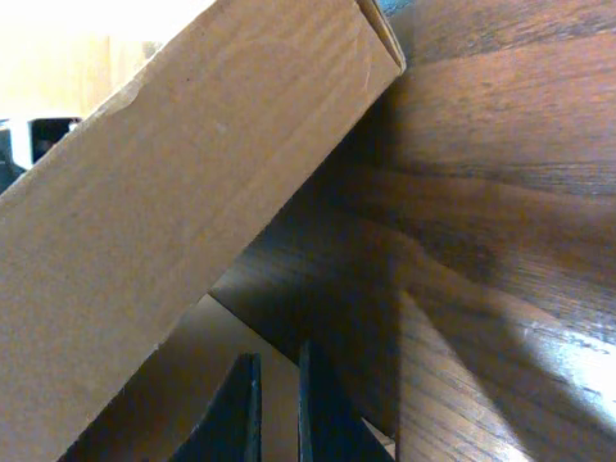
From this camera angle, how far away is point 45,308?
63 mm

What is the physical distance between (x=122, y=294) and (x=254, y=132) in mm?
39

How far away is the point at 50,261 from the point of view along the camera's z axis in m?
0.062

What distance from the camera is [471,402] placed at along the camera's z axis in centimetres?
9.2

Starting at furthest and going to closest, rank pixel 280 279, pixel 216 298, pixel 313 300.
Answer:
pixel 216 298, pixel 280 279, pixel 313 300

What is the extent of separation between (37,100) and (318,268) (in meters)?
0.928

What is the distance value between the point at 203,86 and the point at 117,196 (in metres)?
0.025

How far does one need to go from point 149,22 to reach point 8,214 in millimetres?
475

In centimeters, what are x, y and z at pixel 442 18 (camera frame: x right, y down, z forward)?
(2.9, -4.6, 9.3)

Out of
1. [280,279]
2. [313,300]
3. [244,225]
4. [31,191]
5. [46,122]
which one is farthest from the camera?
[46,122]

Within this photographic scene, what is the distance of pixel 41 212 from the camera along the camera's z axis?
60 mm

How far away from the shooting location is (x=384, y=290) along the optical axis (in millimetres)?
116

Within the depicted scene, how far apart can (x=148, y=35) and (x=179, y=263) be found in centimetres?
47.6

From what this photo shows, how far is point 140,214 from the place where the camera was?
0.230 ft

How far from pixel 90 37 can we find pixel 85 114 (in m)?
0.165

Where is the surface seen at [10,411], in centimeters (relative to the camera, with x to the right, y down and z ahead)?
(-4.8, 2.9, 6.2)

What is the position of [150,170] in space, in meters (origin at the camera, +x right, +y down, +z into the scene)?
(-0.027, -0.011, 0.070)

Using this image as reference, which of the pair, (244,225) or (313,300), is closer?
(244,225)

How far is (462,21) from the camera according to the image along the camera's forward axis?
89 mm

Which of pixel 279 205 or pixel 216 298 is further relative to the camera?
pixel 216 298

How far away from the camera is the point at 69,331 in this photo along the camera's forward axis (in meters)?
0.066

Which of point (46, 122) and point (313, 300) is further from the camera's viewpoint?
point (46, 122)

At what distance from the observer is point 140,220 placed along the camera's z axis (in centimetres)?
7.0
